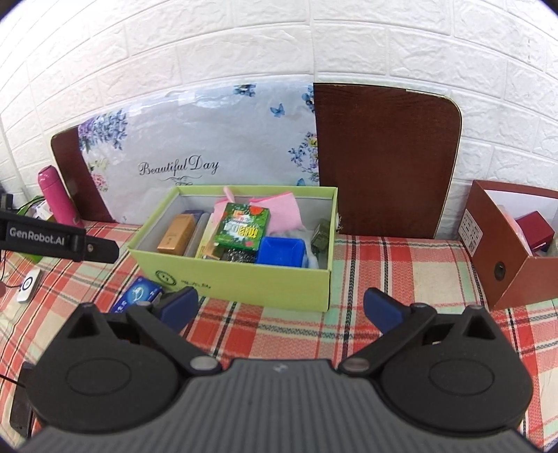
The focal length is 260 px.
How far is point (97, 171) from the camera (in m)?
0.446
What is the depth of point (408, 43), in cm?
24.6
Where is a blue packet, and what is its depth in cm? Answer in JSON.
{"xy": [142, 290], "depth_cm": 34.8}
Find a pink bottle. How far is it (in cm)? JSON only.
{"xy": [61, 205], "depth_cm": 47.3}
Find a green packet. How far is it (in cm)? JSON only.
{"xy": [243, 225], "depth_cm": 33.2}
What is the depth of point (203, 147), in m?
0.380
